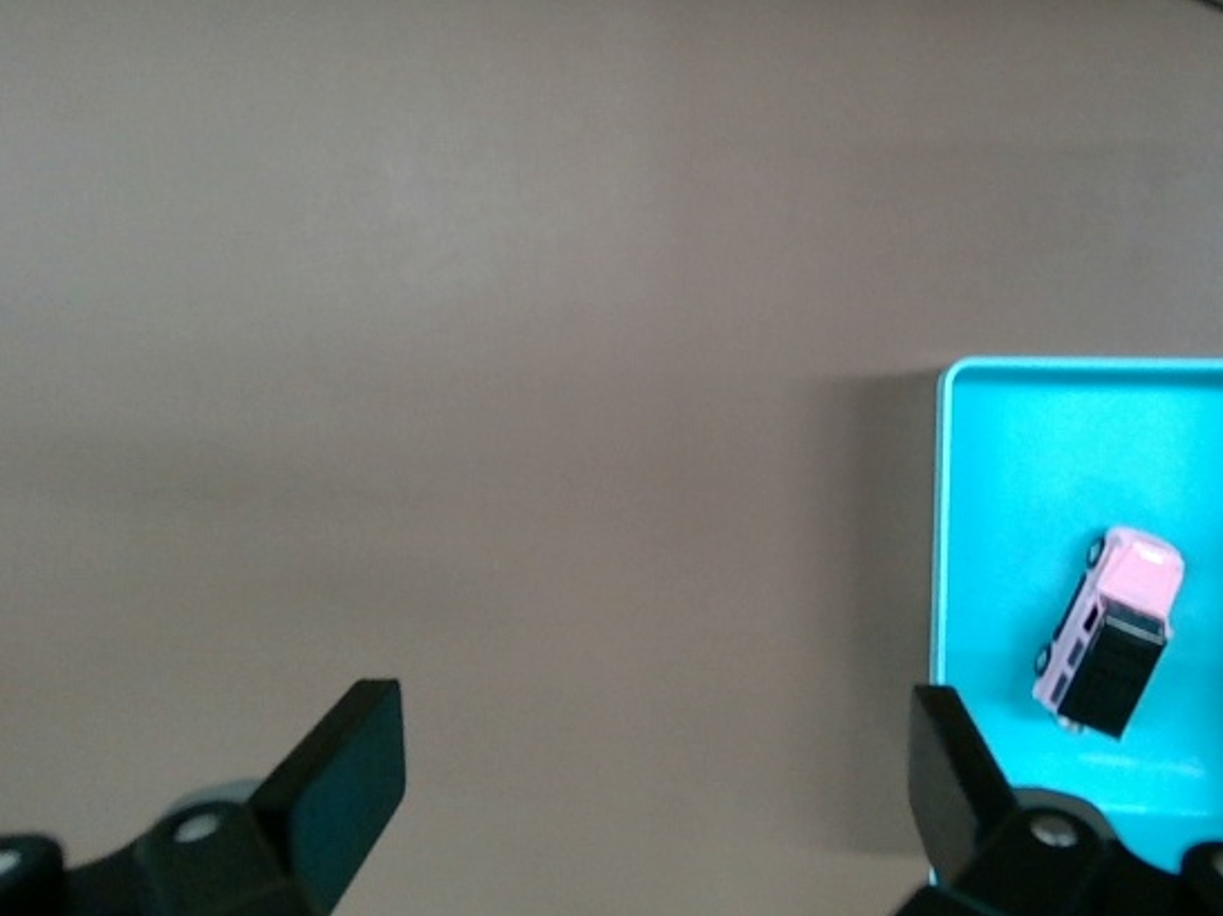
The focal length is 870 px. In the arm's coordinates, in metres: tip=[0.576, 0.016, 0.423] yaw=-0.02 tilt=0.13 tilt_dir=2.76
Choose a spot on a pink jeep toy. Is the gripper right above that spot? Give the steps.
Pink jeep toy: at (1098, 664)
Where the gripper would land: (778, 433)
Gap right in the image ≈ 0.197 m
Gap up in the image ≈ -0.133 m
Image right, in the arm's axes = (cos(yaw), sin(yaw)) = (cos(-0.02), sin(-0.02)) = (1.000, -0.020)
Image up, in the arm's axes = (-sin(yaw), cos(yaw)) = (0.020, 1.000)
Move = gap right · image right + gap up · image up = 0.197 · (1.000, -0.020) + (-0.133) · (0.020, 1.000) = (0.194, -0.137) m
Goal = tip + move = (0.576, 0.016) + (0.194, -0.137) = (0.770, -0.121) m
Distance to move = √(0.194² + (-0.137)²) = 0.237 m
Lined up (within 0.02 m)? 0.237 ≥ 0.02, so no
